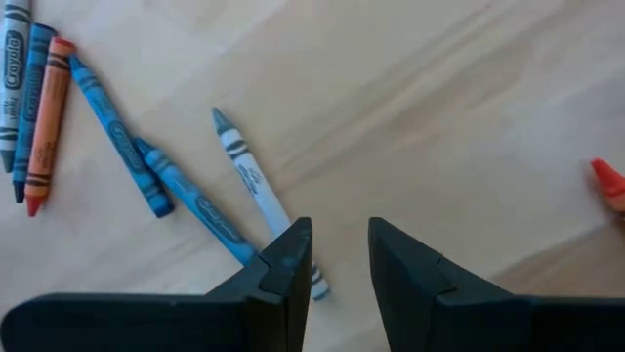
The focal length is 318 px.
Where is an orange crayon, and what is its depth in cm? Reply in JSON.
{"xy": [44, 122], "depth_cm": 15.5}
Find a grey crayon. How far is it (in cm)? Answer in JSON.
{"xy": [256, 184], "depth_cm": 13.4}
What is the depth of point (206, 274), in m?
0.15
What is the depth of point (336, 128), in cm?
12.7
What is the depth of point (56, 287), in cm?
16.8
